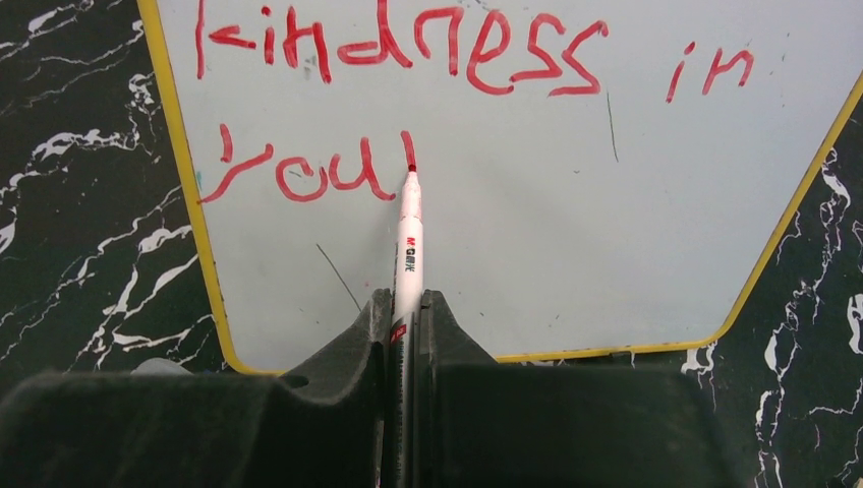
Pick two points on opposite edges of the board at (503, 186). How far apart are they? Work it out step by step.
Real size ≈ 29.2 cm
Opposite edges: (183, 186), (807, 186)
Apparent size = 807 - 183 = 624 px
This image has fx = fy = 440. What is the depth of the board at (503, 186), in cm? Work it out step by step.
Depth = focal length × real size / apparent size = 440 × 29.2 / 624 = 20.6 cm
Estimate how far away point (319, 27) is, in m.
0.152
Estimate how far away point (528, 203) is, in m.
0.203
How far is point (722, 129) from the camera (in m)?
0.197
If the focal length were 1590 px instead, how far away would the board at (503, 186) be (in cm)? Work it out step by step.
Depth = focal length × real size / apparent size = 1590 × 29.2 / 624 = 74.4 cm
